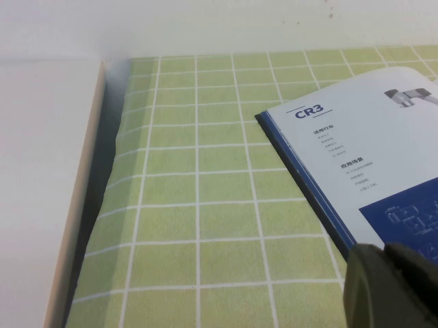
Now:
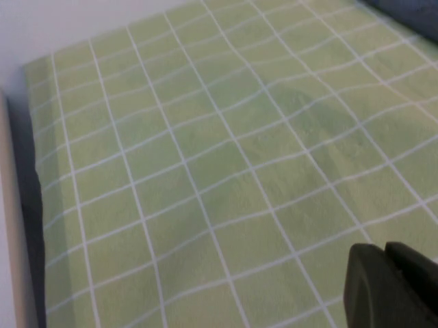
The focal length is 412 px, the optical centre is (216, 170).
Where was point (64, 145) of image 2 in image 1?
[148, 126]
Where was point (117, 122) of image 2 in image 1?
[199, 123]
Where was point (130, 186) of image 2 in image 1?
[194, 174]
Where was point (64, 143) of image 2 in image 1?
[148, 125]
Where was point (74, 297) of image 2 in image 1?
[115, 247]
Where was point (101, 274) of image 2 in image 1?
[146, 236]
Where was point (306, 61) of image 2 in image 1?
[389, 126]
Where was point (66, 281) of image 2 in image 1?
[112, 232]
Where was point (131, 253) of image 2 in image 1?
[179, 228]
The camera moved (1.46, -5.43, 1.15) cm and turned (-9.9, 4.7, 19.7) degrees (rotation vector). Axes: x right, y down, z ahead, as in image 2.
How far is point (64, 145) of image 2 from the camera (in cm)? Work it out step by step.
In image 1: (148, 126)
Lens distortion: small
Corrected for the turn = (148, 126) rotated by (9.9, -4.7, -19.7) degrees = (87, 85)
Disparity in y = 85 − 145 = -60 px
Pixels from centre = 85 − 170 = -85 px
Depth = (focal length × move down − pixels from centre × move ahead) ÷ disparity = (412 × (-5.43) − (-85) × 1.15) ÷ (-60) = (-2237.16 − (-97.75)) ÷ (-60) = -2139.41 ÷ (-60) = 35.7 cm
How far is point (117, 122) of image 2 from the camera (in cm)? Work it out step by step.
In image 1: (199, 123)
Lens distortion: small
Corrected for the turn = (199, 123) rotated by (9.9, -4.7, -19.7) degrees = (136, 64)
Disparity in y = 64 − 122 = -58 px
Pixels from centre = 64 − 170 = -106 px
Depth = (focal length × move down − pixels from centre × move ahead) ÷ disparity = (412 × (-5.43) − (-106) × 1.15) ÷ (-58) = (-2237.16 − (-121.9)) ÷ (-58) = -2115.26 ÷ (-58) = 36.5 cm
